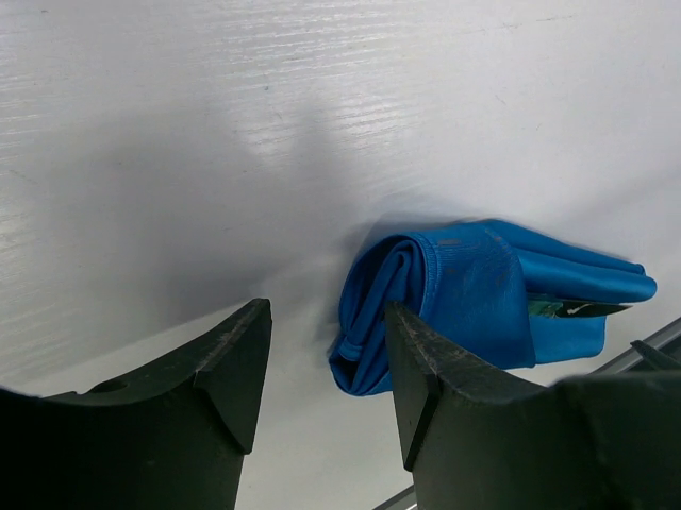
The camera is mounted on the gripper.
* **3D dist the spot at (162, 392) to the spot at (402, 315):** 7 cm
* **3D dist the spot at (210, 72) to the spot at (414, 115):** 7 cm
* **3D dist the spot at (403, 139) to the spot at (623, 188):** 17 cm
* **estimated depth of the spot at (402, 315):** 12 cm
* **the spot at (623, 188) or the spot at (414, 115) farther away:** the spot at (623, 188)
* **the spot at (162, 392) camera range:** 7 cm
